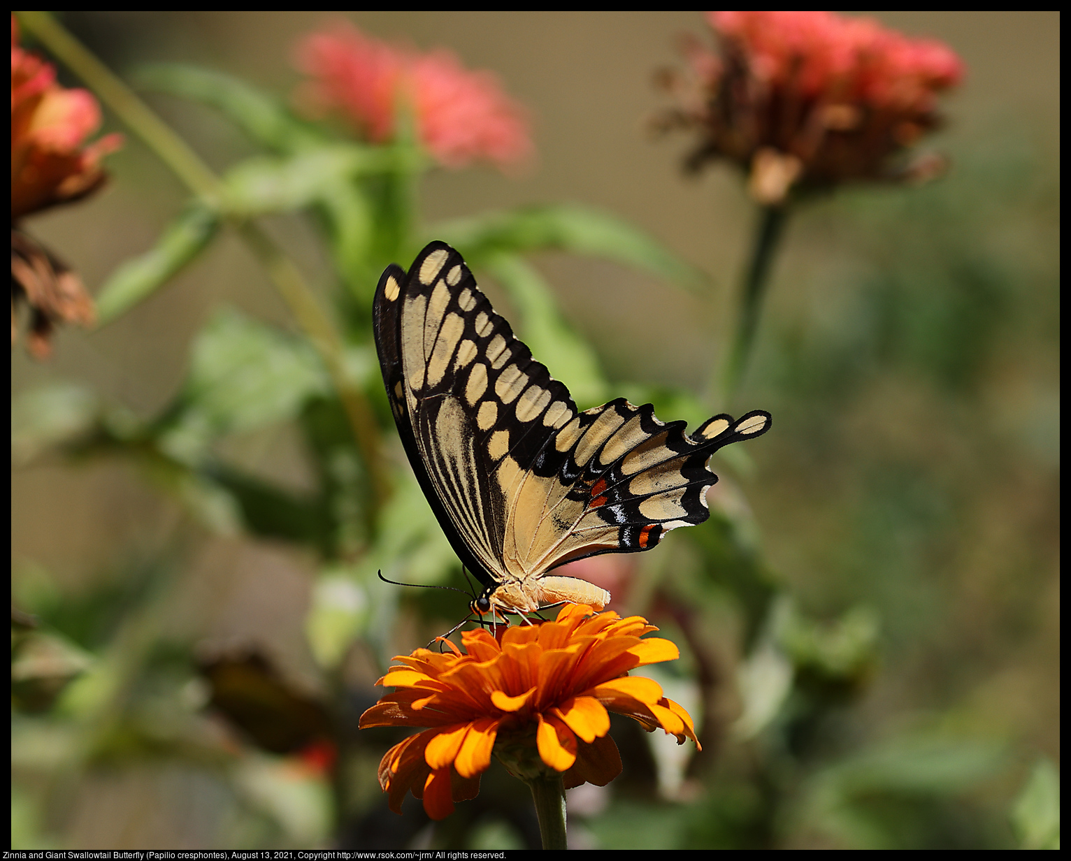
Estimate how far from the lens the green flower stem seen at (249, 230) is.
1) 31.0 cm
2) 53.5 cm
1
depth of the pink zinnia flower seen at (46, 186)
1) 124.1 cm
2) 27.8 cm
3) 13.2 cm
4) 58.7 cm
2
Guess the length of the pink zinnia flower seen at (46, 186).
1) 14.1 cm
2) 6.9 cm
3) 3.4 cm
2
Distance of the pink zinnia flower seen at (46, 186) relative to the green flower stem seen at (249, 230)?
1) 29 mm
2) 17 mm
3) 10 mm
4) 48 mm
4
